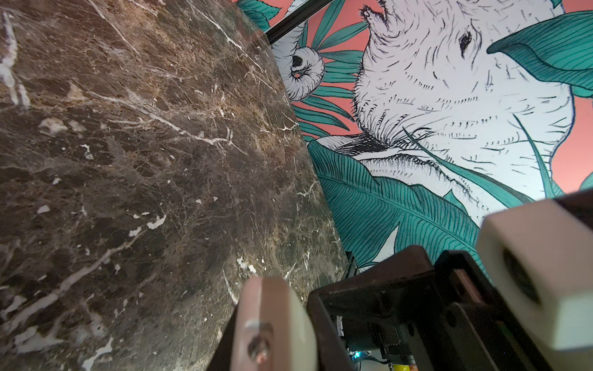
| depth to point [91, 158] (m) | 0.17 |
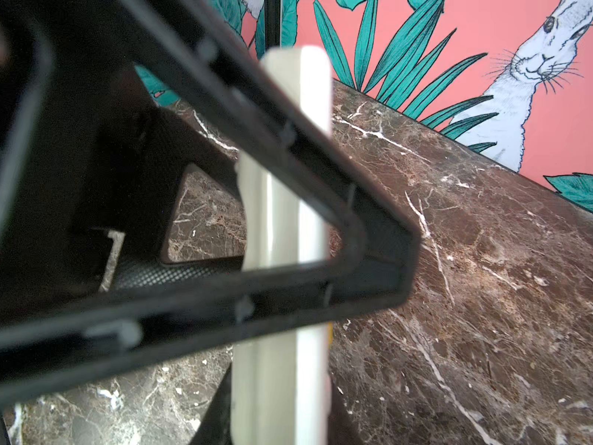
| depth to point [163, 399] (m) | 0.24 |
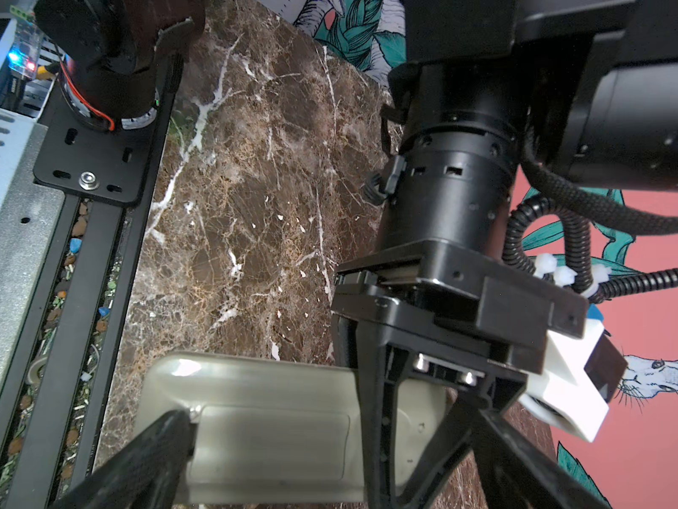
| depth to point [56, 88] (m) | 0.24 |
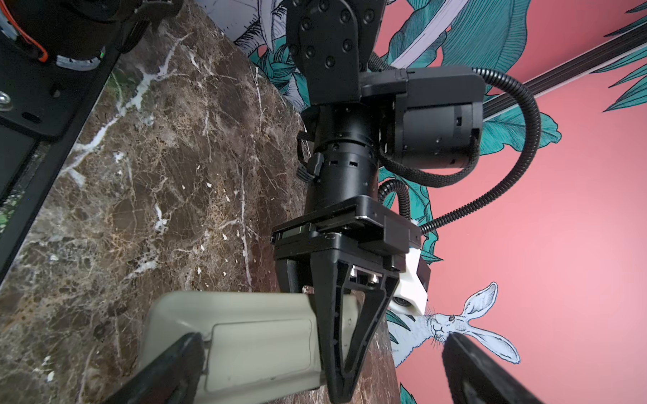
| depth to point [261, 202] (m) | 0.40 |
